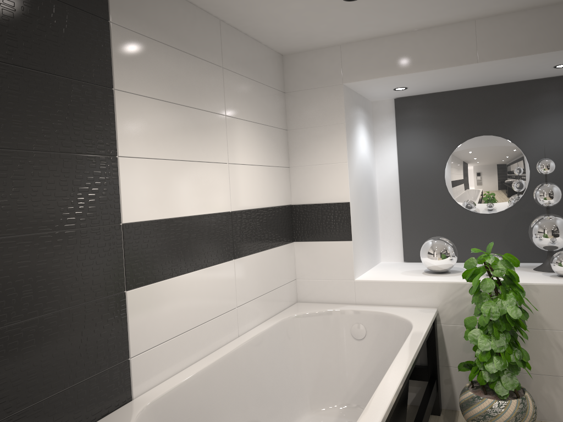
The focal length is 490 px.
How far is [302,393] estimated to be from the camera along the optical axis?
319 centimetres

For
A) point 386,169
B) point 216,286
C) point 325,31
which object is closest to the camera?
point 216,286

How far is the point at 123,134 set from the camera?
205 cm

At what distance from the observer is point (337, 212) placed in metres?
3.50

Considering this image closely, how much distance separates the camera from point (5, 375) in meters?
1.52

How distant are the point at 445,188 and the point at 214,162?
214cm

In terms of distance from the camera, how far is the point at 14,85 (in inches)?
63.0

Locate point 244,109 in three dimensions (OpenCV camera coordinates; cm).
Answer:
(-23, -54, 305)

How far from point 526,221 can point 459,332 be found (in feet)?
3.75

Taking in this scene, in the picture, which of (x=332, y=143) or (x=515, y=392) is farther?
(x=332, y=143)

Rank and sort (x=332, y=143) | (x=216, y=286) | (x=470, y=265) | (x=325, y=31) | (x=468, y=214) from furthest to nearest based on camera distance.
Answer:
1. (x=468, y=214)
2. (x=332, y=143)
3. (x=325, y=31)
4. (x=470, y=265)
5. (x=216, y=286)

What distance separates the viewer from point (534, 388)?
119 inches

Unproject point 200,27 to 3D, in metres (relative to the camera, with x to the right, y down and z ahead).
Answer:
(-0.44, -0.91, 2.64)

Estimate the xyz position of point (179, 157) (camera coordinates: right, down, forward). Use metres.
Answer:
(-0.50, -0.19, 2.40)

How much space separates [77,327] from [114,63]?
1.06 meters

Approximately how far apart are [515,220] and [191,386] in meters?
2.79

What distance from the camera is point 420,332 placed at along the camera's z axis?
271 centimetres

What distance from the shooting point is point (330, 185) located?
11.6 ft

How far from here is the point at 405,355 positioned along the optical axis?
235 centimetres

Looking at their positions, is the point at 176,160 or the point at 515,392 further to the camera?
the point at 515,392

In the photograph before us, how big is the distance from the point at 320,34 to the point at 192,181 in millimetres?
1426

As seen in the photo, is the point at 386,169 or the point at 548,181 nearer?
the point at 548,181

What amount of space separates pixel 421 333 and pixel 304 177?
1.41 meters
